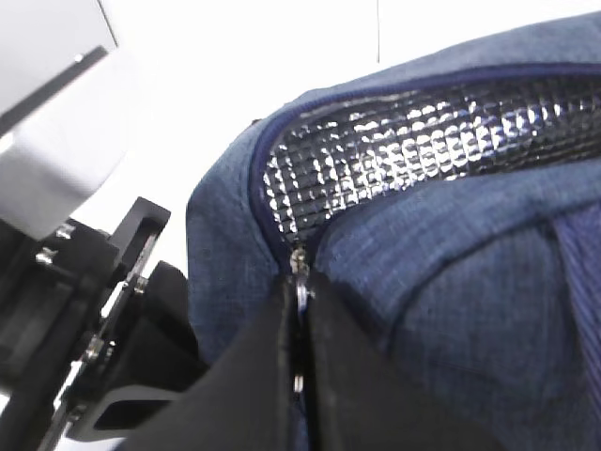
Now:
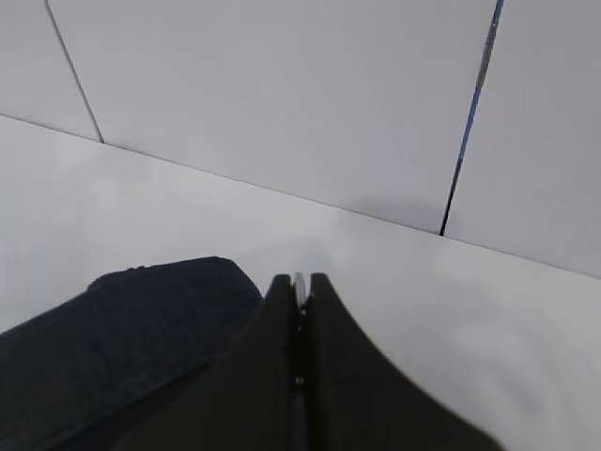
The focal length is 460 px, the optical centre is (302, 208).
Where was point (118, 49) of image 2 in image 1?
out of view
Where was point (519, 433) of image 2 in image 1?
out of view
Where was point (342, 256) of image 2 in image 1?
out of view
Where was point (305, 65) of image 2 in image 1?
out of view
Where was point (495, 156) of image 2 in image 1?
out of view
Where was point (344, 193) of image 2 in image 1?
out of view
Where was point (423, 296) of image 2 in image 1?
out of view
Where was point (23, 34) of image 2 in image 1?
out of view
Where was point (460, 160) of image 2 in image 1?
out of view
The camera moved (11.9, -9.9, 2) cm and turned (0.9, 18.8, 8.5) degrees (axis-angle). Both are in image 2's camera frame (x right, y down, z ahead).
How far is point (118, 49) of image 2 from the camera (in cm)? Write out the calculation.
Same point in image 1: out of view, so can't triangulate
Estimated depth ~ 48.0 cm
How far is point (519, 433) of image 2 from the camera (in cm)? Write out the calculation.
Same point in image 1: out of view, so can't triangulate
Estimated depth ~ 32.4 cm
